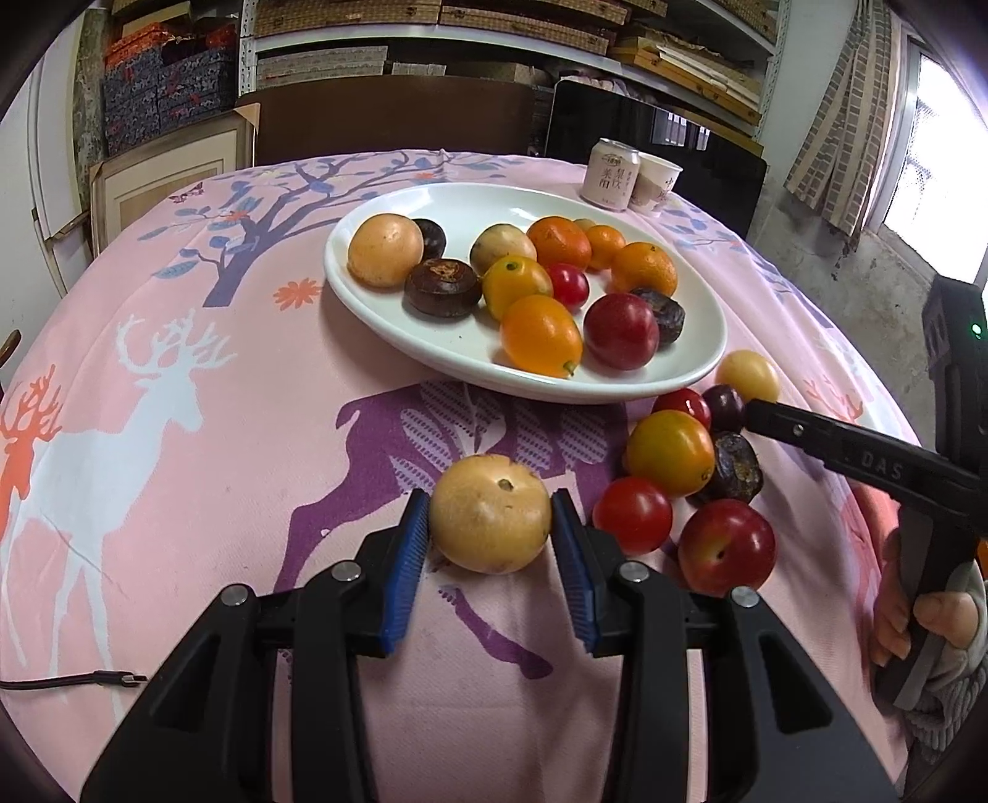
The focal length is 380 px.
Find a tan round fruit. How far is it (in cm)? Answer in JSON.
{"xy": [491, 512], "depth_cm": 10.4}
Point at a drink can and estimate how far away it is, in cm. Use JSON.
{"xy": [606, 173], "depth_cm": 39.1}
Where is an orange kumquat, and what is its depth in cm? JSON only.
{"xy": [670, 450], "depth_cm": 13.3}
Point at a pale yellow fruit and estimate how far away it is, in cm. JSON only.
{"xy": [748, 373], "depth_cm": 18.0}
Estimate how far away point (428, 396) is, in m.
0.174
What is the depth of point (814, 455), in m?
0.136
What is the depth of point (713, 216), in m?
1.156
